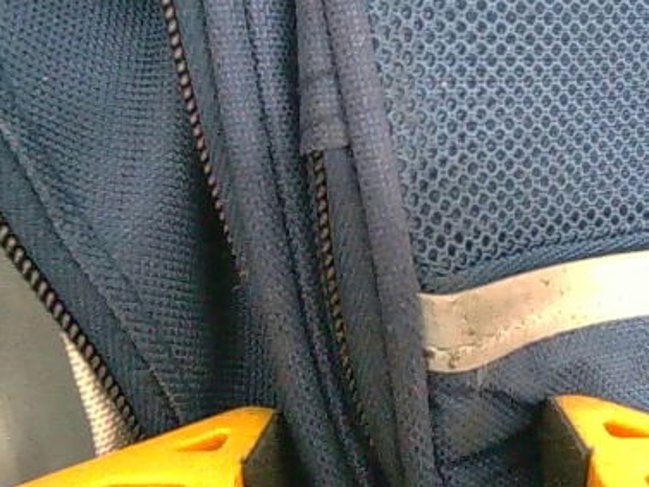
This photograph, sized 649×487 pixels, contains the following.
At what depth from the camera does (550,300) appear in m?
0.082

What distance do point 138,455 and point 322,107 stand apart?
1.75 inches

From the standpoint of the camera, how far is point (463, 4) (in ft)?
0.251

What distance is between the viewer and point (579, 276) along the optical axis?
0.082 m

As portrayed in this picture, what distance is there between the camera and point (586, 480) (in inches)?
2.86

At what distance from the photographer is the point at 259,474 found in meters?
0.084

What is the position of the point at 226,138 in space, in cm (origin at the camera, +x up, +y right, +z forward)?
(1.2, -1.1, 7.8)

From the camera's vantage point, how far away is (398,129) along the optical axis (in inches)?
2.94

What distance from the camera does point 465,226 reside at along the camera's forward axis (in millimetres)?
78

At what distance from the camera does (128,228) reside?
0.087 meters

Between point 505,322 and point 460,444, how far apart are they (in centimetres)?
1.6

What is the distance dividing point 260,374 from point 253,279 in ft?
0.060

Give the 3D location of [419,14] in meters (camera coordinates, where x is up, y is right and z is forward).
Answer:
(0.026, 0.011, 0.074)

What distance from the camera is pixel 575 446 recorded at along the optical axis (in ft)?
0.249

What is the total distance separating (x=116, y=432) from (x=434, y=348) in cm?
4.2

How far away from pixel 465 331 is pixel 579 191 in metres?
0.023

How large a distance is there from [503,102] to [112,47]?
0.165 ft

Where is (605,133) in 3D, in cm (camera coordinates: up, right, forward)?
(1.4, 3.6, 8.1)
